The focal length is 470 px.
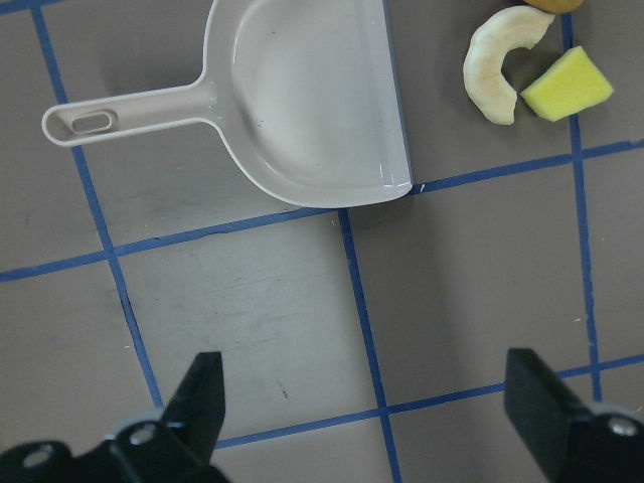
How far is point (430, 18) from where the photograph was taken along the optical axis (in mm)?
437

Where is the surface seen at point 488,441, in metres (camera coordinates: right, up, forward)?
(0.180, -0.229, 0.534)

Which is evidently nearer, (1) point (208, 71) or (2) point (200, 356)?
(2) point (200, 356)

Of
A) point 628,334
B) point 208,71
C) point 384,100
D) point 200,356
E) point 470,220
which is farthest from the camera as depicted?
point 628,334

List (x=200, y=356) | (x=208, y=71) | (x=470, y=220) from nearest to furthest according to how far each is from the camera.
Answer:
(x=200, y=356) → (x=208, y=71) → (x=470, y=220)

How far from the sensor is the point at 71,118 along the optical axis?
0.362 m

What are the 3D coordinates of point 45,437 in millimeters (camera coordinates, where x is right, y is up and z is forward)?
(-315, -218, 519)

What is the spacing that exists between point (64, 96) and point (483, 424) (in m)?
0.550

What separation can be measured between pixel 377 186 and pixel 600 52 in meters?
0.247

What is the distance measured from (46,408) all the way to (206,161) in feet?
1.068

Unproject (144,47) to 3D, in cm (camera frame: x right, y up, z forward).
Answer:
(-17.2, 17.8, 43.4)

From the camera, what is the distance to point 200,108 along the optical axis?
39.2cm

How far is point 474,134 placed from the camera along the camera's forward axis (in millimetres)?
460

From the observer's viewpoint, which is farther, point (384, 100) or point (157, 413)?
point (157, 413)

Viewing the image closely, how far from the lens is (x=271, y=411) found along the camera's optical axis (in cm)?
51.8

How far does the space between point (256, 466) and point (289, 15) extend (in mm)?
475

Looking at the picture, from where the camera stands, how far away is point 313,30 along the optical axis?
1.416 feet

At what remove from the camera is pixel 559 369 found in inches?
20.30

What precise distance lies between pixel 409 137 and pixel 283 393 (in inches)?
11.91

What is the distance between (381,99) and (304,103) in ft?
0.242

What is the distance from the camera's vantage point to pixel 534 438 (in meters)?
0.122

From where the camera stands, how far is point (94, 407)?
20.16 inches

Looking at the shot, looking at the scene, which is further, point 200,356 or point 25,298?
point 25,298
